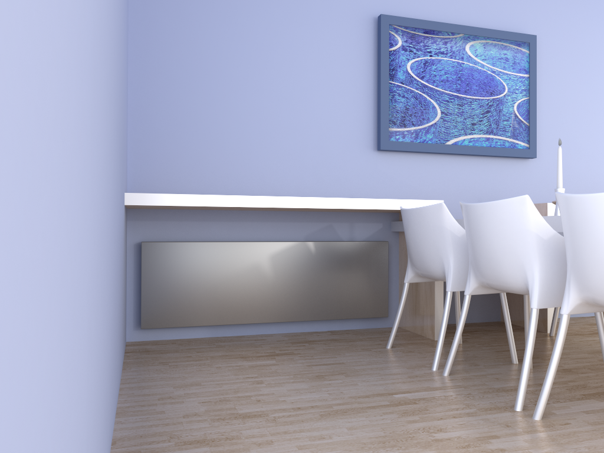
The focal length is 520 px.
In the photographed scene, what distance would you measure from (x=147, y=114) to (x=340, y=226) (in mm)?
1388

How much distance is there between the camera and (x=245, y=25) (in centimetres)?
327

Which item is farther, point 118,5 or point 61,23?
point 118,5

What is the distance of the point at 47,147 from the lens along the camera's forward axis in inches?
19.4

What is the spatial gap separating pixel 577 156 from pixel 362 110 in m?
1.81

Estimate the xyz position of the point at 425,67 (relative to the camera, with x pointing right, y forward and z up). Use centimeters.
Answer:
(84, 357, 108)

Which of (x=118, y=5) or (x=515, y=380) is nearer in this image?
(x=118, y=5)

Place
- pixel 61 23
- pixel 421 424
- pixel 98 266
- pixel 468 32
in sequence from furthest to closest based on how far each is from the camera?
1. pixel 468 32
2. pixel 421 424
3. pixel 98 266
4. pixel 61 23

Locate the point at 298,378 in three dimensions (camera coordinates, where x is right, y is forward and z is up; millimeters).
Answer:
(-17, 2312, -671)

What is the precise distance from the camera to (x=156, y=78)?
312 cm

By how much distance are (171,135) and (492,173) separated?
2.27m

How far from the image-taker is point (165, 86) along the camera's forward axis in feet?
10.3

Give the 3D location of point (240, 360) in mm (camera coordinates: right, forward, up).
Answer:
(-311, 2636, -673)

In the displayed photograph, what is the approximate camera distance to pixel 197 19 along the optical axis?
3190mm

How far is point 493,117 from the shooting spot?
147 inches

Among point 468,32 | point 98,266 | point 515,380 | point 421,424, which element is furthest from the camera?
point 468,32

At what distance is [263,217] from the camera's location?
10.8ft

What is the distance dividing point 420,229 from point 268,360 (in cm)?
101

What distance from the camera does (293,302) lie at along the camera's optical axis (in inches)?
129

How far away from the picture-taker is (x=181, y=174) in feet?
10.4

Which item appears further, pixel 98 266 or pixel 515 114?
pixel 515 114

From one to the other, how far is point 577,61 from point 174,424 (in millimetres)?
3929

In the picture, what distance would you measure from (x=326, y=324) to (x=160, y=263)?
1.13 m
